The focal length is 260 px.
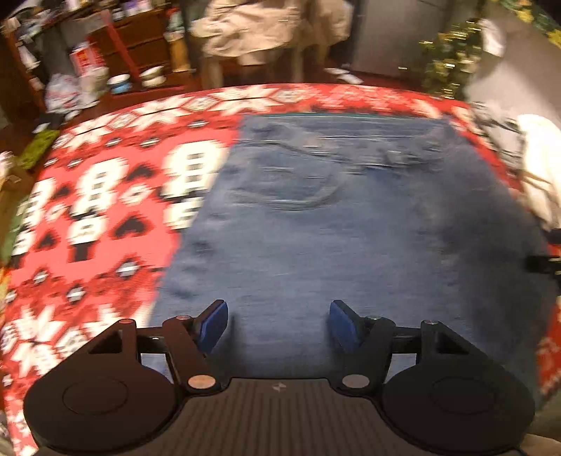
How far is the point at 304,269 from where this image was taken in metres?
0.210

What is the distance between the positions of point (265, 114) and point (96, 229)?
0.824 ft

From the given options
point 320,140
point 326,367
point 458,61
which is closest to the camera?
point 326,367

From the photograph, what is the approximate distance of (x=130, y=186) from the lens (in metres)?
0.257

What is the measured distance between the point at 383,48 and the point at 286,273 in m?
1.594

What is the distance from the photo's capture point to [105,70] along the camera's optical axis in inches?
43.53

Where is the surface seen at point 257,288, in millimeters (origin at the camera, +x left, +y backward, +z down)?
(18, -203, 34)

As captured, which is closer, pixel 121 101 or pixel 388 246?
pixel 388 246

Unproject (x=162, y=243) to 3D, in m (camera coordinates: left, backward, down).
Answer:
(0.110, -0.228, -0.002)

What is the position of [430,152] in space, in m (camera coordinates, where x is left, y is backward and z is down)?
(-0.194, -0.282, -0.120)

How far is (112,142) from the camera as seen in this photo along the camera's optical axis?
11.54 inches

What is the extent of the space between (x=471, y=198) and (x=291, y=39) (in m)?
0.795

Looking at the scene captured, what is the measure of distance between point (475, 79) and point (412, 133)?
4.284ft

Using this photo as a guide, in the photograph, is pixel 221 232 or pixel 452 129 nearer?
pixel 221 232

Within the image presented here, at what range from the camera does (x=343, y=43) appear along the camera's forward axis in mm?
1177

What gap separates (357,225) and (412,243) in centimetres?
5.6

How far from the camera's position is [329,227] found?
0.228m

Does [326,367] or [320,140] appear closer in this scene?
[326,367]

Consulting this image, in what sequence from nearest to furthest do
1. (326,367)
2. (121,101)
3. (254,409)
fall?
(254,409), (326,367), (121,101)

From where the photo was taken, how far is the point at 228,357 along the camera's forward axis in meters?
0.179

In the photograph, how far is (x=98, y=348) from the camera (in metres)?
0.070

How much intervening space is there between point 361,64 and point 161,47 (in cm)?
120.6

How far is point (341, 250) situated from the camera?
218 mm
